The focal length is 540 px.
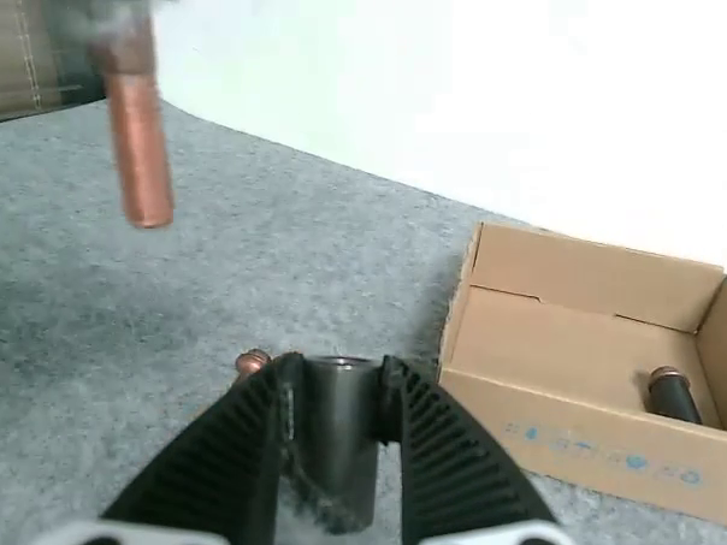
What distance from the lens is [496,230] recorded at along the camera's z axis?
0.354m

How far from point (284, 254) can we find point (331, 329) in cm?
9.4

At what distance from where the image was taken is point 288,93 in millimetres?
560

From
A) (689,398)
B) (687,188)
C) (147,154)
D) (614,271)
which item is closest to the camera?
(147,154)

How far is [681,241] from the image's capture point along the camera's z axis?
0.414 meters

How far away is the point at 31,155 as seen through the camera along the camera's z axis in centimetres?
52.5

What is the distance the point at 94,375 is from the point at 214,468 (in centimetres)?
23.7

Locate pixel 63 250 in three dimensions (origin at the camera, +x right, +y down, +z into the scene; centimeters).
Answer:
(-21.3, -1.5, 38.9)

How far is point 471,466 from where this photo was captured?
89mm

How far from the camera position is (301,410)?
0.110 meters

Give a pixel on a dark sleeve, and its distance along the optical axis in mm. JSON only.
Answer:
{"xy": [336, 449], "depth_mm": 109}

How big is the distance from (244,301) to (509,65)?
0.274 m

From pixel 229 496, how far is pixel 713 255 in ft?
1.420

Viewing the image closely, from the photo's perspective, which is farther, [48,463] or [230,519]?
[48,463]

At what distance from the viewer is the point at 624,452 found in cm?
23.1

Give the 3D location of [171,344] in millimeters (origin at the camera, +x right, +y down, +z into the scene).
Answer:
(-110, 41, 313)

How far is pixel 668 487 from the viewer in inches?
9.20

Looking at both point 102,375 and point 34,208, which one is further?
point 34,208
